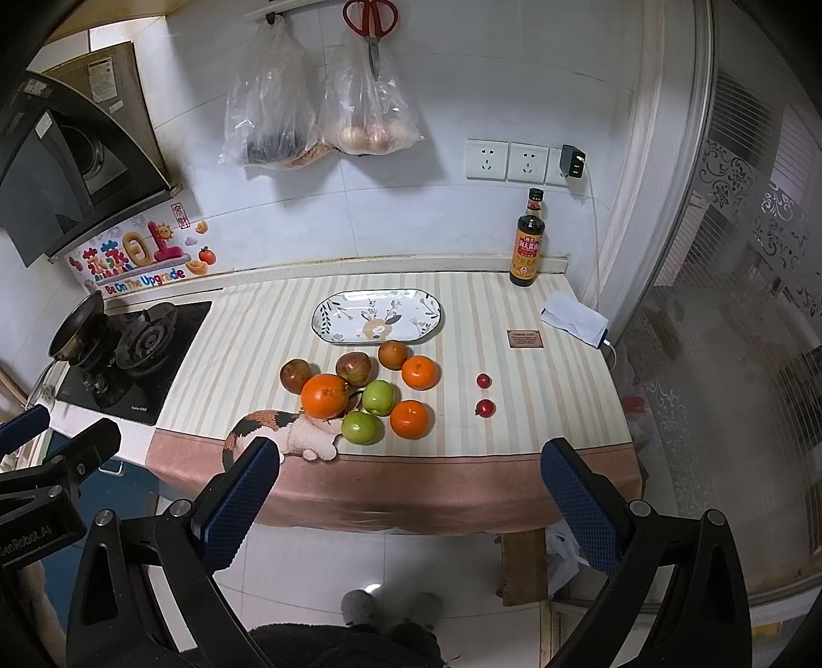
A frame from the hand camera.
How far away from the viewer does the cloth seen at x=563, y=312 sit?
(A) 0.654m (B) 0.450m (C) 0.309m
(A)

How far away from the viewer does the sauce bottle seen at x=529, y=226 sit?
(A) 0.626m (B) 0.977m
(A)

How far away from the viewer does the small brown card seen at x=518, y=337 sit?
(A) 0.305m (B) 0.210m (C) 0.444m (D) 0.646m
(D)

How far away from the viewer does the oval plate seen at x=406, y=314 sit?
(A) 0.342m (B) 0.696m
(B)

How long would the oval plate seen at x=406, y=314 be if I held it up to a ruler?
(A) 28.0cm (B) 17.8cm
(A)

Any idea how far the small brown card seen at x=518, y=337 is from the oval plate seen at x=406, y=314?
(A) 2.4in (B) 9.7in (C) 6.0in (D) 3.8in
(B)

